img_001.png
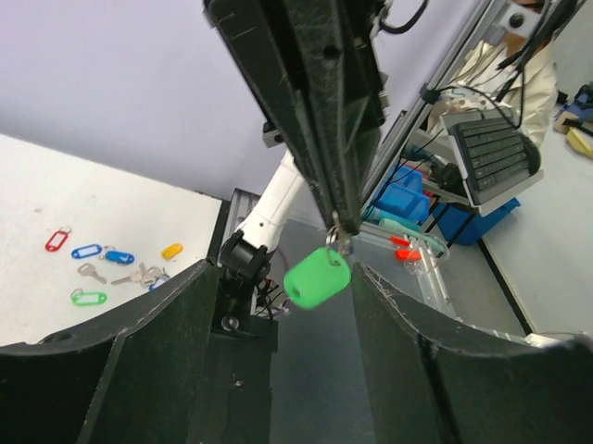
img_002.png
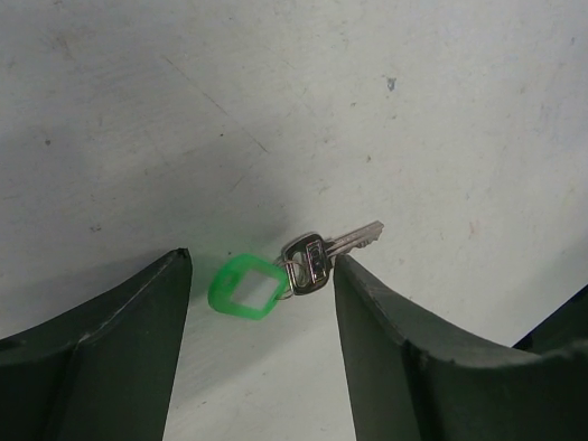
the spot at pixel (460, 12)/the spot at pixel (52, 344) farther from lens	spot at pixel (460, 12)
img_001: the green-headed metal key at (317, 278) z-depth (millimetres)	173
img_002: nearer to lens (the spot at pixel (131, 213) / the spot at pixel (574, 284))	spot at pixel (131, 213)
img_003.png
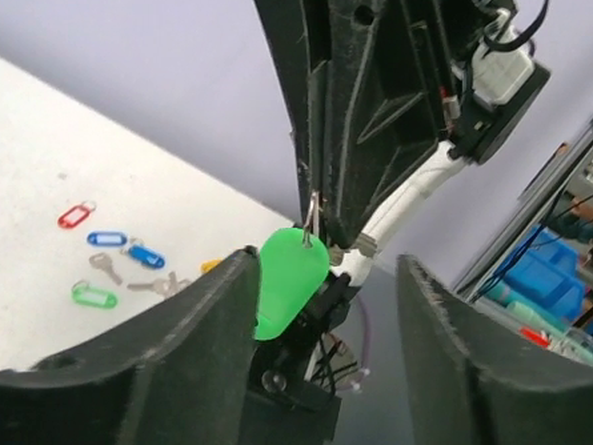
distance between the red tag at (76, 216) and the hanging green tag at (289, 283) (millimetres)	617
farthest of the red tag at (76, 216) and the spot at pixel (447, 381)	red tag at (76, 216)
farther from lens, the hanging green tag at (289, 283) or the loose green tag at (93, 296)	loose green tag
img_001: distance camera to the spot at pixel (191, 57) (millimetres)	701
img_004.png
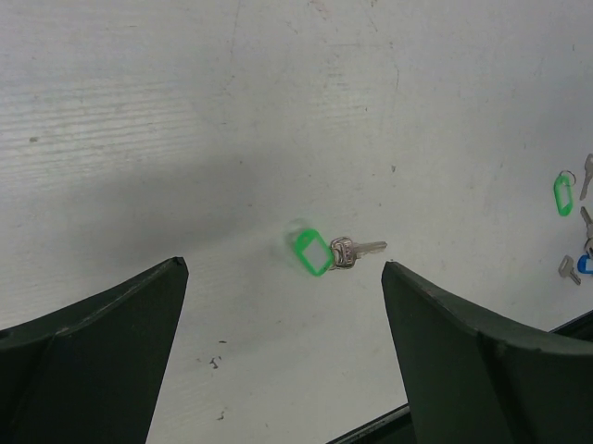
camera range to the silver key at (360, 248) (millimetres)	290
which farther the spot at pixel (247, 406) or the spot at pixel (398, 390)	spot at pixel (398, 390)
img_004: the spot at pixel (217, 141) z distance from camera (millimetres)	232
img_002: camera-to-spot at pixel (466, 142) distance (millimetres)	217
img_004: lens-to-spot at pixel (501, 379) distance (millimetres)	63
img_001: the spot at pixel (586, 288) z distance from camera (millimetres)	1954
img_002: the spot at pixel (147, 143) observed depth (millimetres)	132
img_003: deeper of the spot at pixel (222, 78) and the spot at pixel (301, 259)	spot at pixel (222, 78)
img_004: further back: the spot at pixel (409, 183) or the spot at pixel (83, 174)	spot at pixel (409, 183)
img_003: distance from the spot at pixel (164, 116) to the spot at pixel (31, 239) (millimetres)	363
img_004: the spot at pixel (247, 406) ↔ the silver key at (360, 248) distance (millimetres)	147
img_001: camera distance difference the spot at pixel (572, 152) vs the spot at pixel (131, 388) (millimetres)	2180
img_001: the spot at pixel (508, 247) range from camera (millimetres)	2505
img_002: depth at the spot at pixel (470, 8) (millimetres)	188
